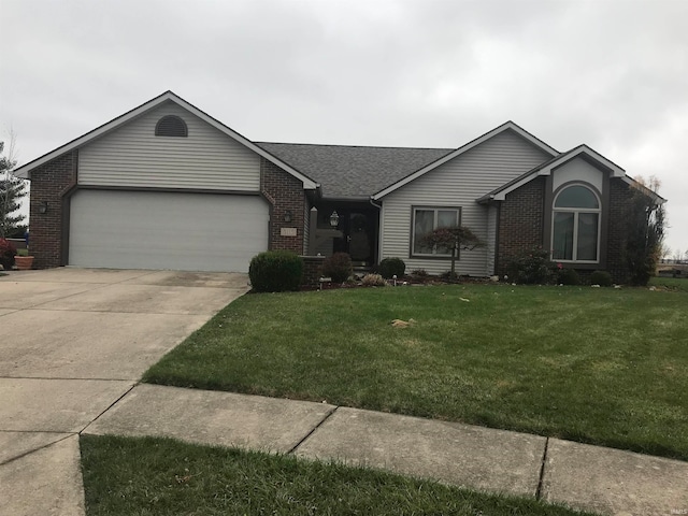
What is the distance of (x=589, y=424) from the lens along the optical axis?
3.97 meters

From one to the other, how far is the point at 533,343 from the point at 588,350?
0.66 m

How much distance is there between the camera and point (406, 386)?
482 centimetres

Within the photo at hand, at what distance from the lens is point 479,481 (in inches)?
123

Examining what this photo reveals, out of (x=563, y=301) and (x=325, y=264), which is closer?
(x=563, y=301)

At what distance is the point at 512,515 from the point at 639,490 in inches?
36.3

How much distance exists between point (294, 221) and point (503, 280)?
6.62 m

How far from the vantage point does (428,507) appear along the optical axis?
277 cm

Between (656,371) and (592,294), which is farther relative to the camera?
(592,294)

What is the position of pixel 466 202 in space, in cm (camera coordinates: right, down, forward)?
(408, -185, 1661)

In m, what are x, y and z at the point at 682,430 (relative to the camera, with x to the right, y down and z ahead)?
(2.65, 1.35, 3.89)

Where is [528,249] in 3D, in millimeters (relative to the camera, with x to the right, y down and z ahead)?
(5456, -239, 14695)

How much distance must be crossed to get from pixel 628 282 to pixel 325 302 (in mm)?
10382

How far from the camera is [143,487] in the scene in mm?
2986

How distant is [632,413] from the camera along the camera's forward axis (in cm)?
420

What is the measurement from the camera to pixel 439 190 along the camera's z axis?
1666 cm

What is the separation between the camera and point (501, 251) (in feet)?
49.8

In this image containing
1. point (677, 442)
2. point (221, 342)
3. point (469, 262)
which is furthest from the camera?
point (469, 262)

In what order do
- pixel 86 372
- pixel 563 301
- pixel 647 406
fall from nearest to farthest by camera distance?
pixel 647 406 < pixel 86 372 < pixel 563 301

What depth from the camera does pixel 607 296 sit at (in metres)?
11.1

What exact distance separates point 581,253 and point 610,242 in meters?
0.89

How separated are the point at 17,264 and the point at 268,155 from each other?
27.2 ft
